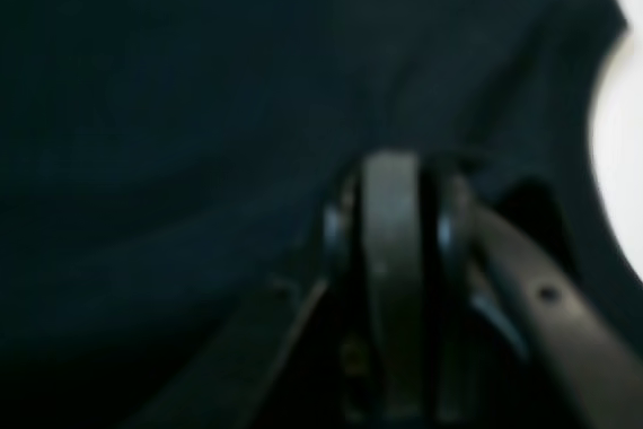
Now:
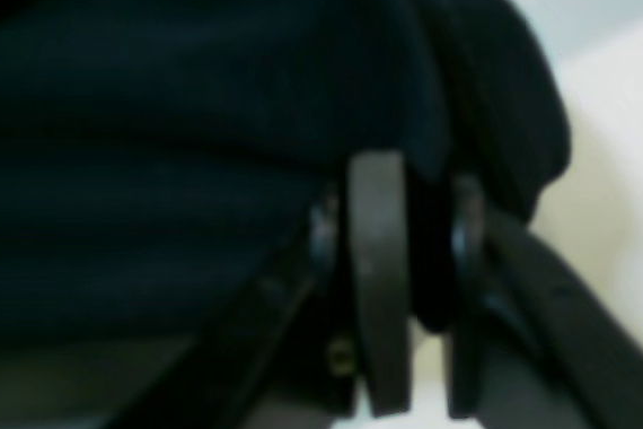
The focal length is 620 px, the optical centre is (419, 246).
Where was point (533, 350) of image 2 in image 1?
on the gripper
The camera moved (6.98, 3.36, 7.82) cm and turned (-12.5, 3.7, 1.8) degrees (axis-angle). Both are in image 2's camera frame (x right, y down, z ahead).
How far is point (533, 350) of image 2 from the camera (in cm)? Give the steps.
Same point in image 1: it moves with the camera, so can't triangulate
Estimated depth ≈ 7.3 cm
